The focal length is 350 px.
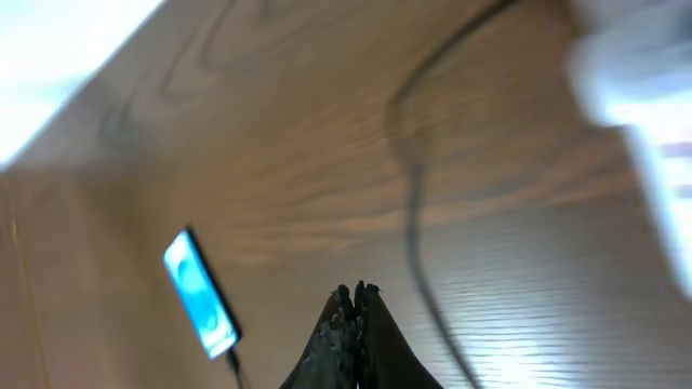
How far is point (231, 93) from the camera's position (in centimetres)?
38.9

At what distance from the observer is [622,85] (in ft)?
0.534

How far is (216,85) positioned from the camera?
40.1 cm

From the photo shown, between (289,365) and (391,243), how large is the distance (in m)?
0.194

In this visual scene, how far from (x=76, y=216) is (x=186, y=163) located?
1.204ft

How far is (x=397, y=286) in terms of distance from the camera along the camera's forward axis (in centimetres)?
30.1

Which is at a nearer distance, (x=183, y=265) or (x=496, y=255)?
(x=496, y=255)

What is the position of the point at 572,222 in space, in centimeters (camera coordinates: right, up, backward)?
(15.0, -1.9, -22.7)

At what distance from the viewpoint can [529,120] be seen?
235 millimetres

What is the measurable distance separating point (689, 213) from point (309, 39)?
0.298 metres

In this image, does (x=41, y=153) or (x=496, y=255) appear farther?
(x=41, y=153)

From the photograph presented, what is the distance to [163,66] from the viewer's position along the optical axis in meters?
0.454

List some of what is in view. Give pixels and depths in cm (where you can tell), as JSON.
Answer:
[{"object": "cable", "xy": [416, 231]}, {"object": "blurred socket", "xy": [638, 98], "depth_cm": 16.0}, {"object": "phone", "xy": [200, 294], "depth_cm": 44.3}]

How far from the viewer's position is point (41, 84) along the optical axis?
0.550 meters

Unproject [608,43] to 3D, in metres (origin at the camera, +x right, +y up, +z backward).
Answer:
(0.129, 0.073, -0.169)

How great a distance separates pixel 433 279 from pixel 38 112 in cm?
75.4

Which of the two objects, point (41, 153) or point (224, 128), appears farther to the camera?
point (41, 153)

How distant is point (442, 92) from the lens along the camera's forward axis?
265 mm
